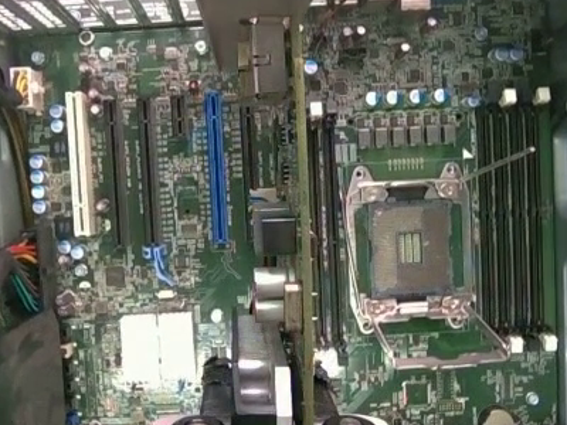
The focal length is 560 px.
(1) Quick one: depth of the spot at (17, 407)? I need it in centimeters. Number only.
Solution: 25.5
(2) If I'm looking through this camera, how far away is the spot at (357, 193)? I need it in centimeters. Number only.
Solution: 34.6
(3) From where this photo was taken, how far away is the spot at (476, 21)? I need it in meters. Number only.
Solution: 0.349
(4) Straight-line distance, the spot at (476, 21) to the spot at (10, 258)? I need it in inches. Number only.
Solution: 12.0
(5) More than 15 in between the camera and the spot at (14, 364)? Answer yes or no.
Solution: No.
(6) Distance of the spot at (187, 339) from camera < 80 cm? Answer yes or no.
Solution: Yes.
